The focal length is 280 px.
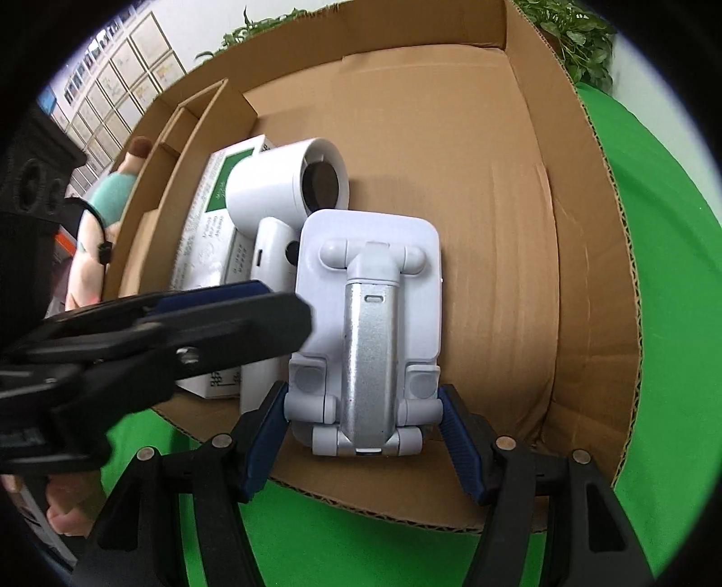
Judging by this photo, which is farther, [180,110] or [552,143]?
[180,110]

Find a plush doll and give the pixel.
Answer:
(104, 216)

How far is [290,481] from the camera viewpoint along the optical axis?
0.288ft

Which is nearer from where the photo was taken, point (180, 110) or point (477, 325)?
point (477, 325)

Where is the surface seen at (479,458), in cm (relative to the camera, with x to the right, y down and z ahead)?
(3.5, 4.4, 6.8)

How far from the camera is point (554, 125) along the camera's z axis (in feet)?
0.353

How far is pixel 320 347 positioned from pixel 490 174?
0.451ft

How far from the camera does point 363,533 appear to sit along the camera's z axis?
4.40 inches

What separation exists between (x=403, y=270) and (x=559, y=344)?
8.9 cm

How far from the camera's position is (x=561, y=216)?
11.7 centimetres

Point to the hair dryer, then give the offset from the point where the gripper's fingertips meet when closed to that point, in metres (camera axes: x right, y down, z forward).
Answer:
(289,180), offset (-0.034, -0.097, -0.014)

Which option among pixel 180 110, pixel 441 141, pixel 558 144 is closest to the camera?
pixel 558 144

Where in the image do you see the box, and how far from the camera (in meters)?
(518, 225), 0.129 meters

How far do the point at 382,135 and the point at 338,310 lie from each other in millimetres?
137

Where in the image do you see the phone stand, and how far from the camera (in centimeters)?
(370,294), 10.1 centimeters

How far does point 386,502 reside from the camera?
78 millimetres

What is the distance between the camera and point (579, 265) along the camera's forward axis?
0.329 ft

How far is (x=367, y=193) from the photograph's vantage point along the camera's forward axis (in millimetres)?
158

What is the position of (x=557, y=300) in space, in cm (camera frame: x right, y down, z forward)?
(10.1, -0.5, 11.7)

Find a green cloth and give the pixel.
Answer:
(654, 270)

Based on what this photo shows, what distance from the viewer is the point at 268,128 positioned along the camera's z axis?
0.669 ft

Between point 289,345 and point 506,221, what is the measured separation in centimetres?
12.8
